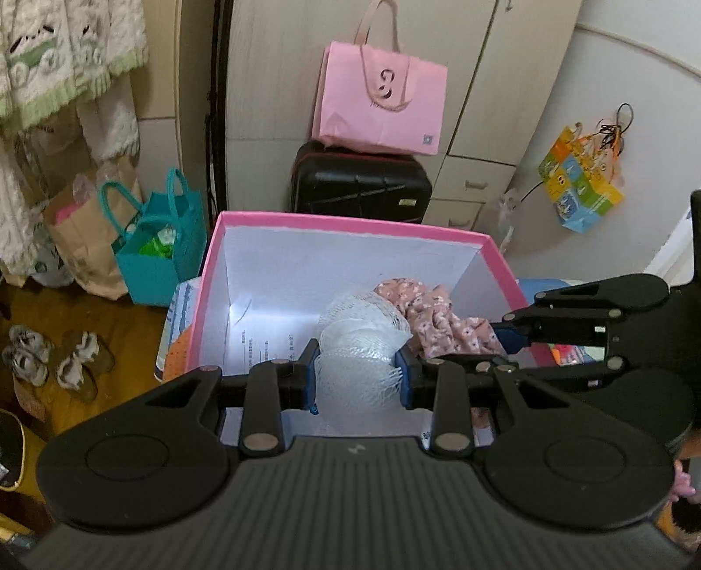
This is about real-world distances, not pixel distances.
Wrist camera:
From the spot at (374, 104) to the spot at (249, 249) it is 25 inches.
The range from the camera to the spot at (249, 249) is 9 inches.
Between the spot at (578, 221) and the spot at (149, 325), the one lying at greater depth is the spot at (149, 325).
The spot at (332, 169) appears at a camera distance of 30 inches.
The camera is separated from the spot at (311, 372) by 4 inches.
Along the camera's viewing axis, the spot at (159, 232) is 31 inches out.
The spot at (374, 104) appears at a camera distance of 29 inches.
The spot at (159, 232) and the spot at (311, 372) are 34 inches apart.
